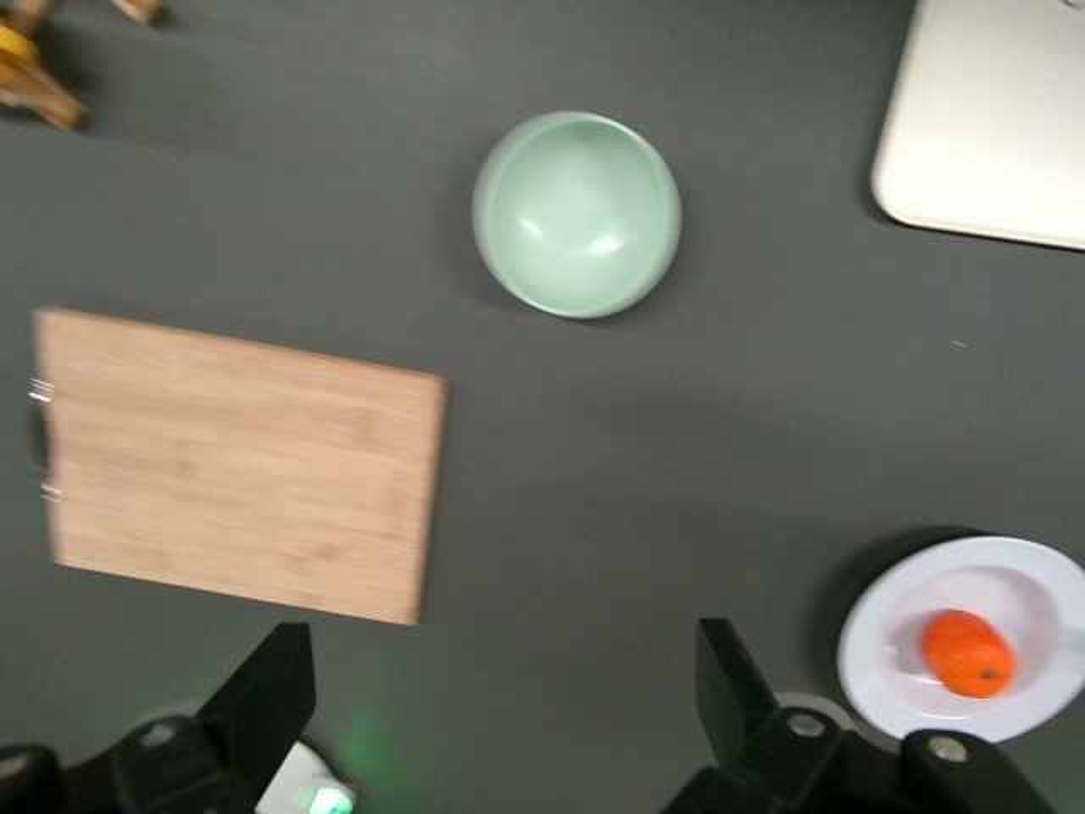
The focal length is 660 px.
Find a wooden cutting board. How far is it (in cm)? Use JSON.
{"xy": [221, 465], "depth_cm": 56.6}
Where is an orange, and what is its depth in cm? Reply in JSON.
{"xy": [967, 653], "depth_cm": 55.0}
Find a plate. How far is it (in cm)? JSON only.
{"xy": [1007, 580], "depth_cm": 56.8}
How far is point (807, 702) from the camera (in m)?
0.631
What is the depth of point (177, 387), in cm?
54.5
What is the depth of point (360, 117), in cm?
49.1
